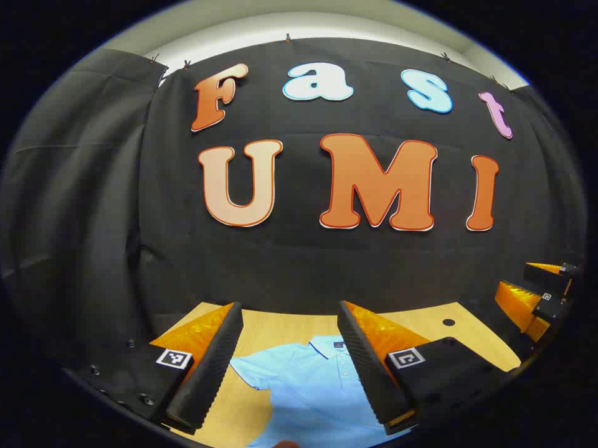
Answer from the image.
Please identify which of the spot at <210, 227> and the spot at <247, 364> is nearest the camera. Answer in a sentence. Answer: The spot at <247, 364> sits closer.
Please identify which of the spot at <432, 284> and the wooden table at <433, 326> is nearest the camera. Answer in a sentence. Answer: The wooden table at <433, 326> sits closer.
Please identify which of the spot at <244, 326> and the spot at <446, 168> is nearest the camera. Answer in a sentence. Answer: The spot at <446, 168> sits closer.
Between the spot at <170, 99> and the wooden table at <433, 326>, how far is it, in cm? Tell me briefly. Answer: Around 159.4 centimetres.
